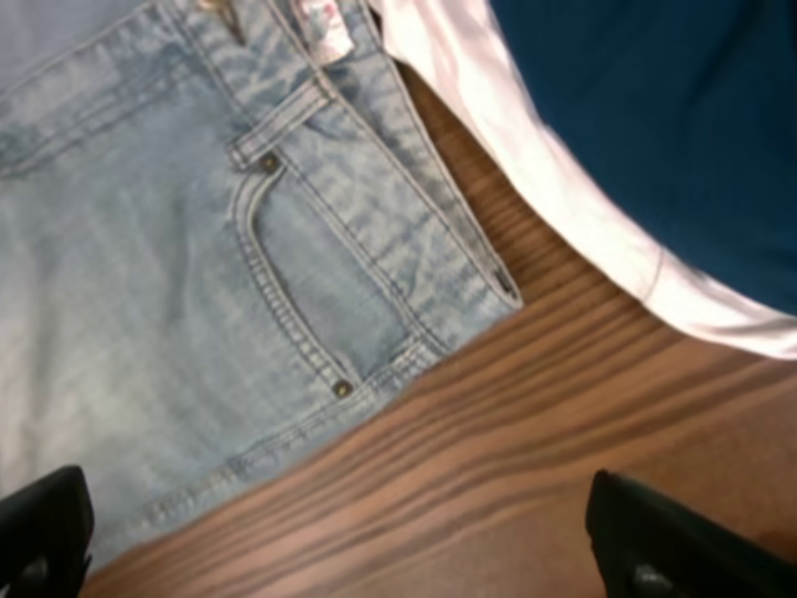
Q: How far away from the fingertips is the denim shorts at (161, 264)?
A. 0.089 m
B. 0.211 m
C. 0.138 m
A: B
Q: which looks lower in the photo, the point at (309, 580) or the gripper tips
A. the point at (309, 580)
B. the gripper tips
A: A
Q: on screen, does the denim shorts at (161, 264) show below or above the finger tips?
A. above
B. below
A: A
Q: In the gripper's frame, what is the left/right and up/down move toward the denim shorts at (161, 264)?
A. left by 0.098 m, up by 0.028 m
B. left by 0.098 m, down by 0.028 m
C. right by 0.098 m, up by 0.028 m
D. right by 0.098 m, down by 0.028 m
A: B
